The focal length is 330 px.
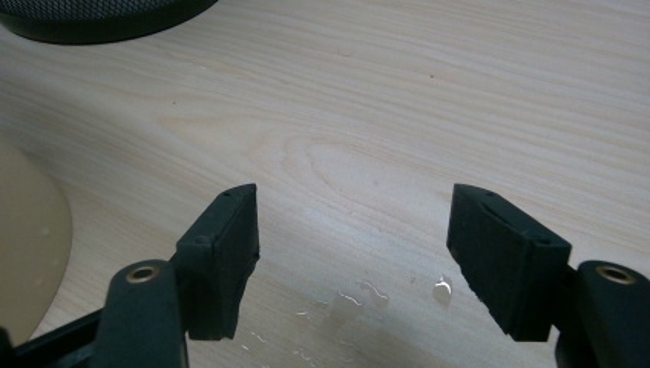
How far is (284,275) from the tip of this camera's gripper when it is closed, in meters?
0.046

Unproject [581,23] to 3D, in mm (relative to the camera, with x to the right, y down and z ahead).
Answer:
(188, -117, 241)

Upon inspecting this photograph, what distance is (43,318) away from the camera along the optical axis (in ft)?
0.418

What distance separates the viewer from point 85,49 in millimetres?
224

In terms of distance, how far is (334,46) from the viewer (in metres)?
0.225

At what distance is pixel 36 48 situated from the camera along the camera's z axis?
0.225m

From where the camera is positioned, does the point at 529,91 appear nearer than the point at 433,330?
No

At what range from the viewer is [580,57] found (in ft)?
0.719

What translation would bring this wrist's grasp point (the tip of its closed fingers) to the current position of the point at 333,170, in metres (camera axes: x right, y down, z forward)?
(-0.004, -0.013, 0.053)

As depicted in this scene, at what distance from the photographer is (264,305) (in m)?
0.129

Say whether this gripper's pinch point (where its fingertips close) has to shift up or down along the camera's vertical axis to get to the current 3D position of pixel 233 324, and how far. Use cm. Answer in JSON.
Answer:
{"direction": "down", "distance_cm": 2.5}

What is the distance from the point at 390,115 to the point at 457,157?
0.142ft

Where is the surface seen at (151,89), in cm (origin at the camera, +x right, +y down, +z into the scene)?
(-10.5, -5.7, 20.1)

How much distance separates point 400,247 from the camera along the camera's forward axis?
143mm

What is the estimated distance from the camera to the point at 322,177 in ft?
0.538

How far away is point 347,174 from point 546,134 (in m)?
0.113

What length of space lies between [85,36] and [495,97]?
268 millimetres

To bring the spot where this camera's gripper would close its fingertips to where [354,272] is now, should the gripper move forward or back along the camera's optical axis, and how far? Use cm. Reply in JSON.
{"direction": "forward", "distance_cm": 2.4}

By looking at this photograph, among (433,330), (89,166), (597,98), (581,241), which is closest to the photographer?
(433,330)

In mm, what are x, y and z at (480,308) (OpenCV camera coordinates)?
(60, 49, 128)

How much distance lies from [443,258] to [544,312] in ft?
0.231

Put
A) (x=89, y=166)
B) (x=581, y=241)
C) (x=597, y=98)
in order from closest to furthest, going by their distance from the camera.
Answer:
1. (x=581, y=241)
2. (x=89, y=166)
3. (x=597, y=98)

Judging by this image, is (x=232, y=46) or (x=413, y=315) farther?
(x=232, y=46)

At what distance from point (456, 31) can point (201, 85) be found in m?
0.178

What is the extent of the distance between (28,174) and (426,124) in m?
0.188

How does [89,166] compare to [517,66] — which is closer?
[89,166]

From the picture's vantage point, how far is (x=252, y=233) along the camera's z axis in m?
0.092
